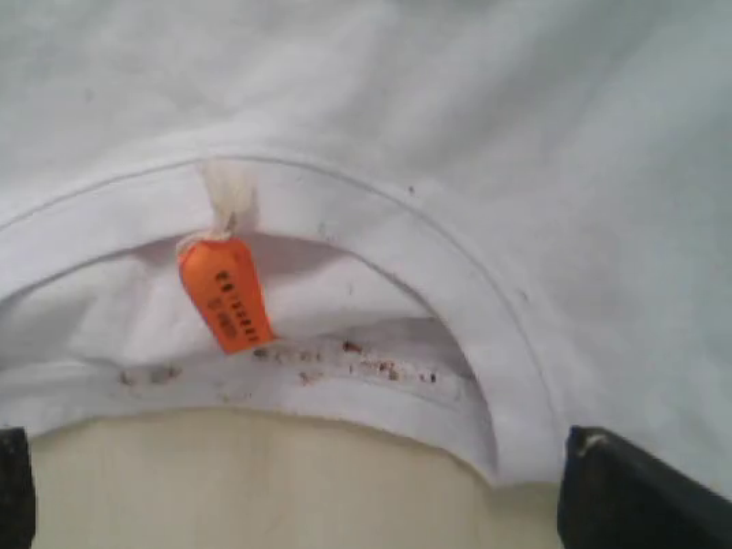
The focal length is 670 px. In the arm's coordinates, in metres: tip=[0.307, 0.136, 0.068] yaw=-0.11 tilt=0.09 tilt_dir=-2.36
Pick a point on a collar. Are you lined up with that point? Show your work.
Collar: at (269, 205)
Where the gripper would land: (315, 280)
Gap right in the image ≈ -0.014 m
Gap up in the image ≈ 0.023 m
Image right, in the arm's axes = (cos(yaw), sin(yaw)) = (cos(-0.11), sin(-0.11)) = (0.994, -0.110)
Image up, in the arm's axes = (-sin(yaw), cos(yaw)) = (0.110, 0.994)
Move = gap right · image right + gap up · image up = -0.014 · (0.994, -0.110) + 0.023 · (0.110, 0.994) = (-0.011, 0.024) m
Goal = tip + move = (0.307, 0.136) + (-0.011, 0.024) = (0.296, 0.160) m
Length of the move = √((-0.011)² + 0.024²) = 0.026 m
Lined up (within 0.02 m)? 0.026 ≥ 0.02, so no
